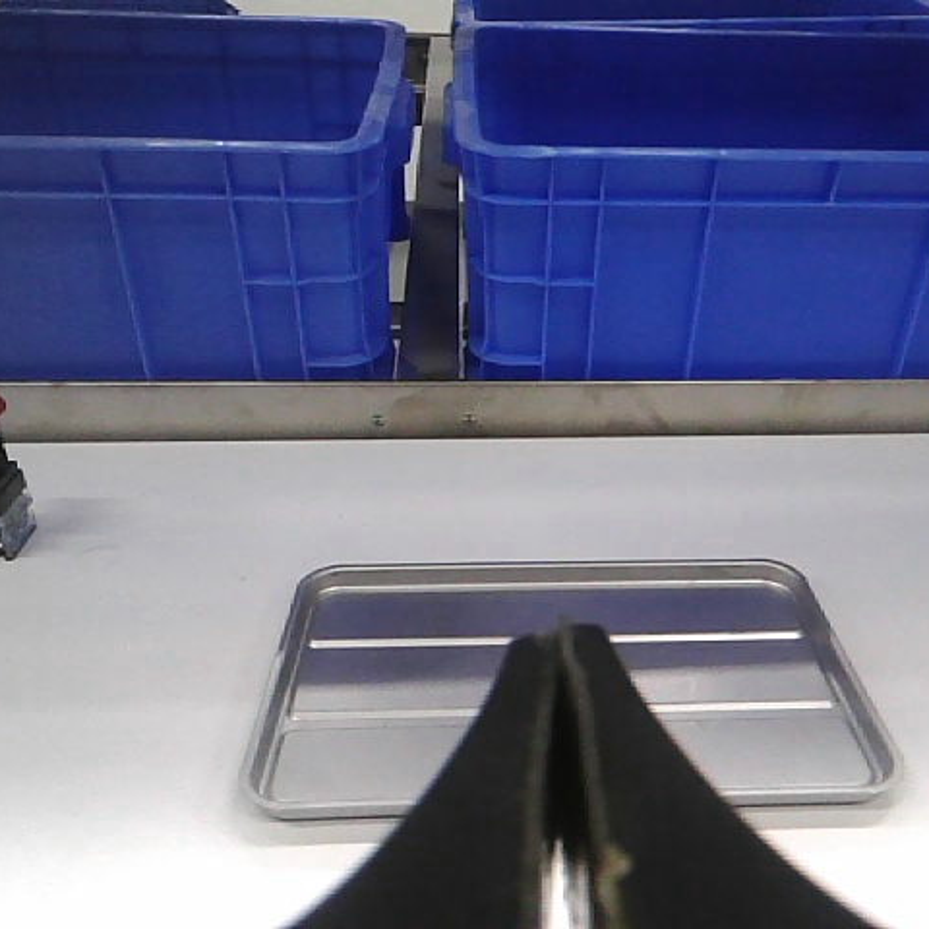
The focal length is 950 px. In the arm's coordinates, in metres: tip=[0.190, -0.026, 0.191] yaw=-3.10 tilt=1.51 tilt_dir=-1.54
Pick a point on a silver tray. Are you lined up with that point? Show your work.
Silver tray: at (389, 649)
Spot straight below the gripper: below the image
Offset right in the image ~ -0.064 m
Offset up in the image ~ 0.245 m
Image right, in the arm's axes = (cos(yaw), sin(yaw)) = (cos(-3.10), sin(-3.10)) = (-0.999, -0.042)
Image up, in the arm's axes = (-sin(yaw), cos(yaw)) = (0.042, -0.999)
Move = offset right * image right + offset up * image up = -0.064 * (-0.999, -0.042) + 0.245 * (0.042, -0.999) = (0.074, -0.242) m
Goal = tip + move = (0.190, -0.026) + (0.074, -0.242) = (0.264, -0.268) m
Distance to move = sqrt(0.074**2 + (-0.242)**2) = 0.253 m
Lined up (within 0.02 m)? 0.253 >= 0.02, so no
